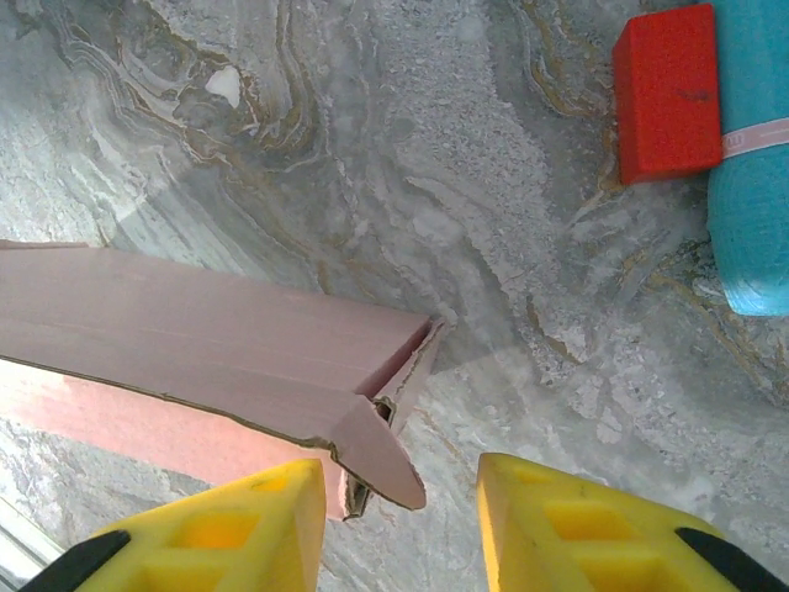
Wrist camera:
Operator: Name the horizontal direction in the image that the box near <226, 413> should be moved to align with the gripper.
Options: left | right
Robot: right
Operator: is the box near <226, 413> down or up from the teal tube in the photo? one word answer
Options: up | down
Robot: down
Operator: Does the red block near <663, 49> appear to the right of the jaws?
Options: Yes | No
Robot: Yes
